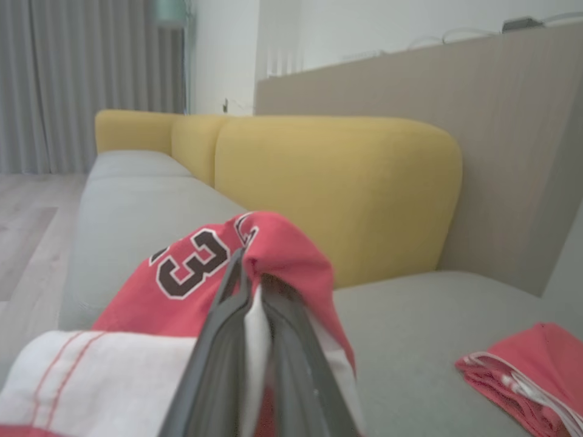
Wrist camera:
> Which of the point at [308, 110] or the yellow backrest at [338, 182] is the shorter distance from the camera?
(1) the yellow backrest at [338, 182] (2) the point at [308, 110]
1
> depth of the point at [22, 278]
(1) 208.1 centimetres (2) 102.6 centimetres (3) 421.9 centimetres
2
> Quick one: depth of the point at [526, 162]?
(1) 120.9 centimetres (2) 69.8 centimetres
2
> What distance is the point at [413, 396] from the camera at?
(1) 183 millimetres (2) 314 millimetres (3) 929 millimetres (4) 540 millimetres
2
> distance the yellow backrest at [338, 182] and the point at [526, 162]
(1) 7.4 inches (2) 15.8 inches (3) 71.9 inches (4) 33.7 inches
2
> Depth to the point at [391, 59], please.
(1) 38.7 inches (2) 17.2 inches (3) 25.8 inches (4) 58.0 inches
1
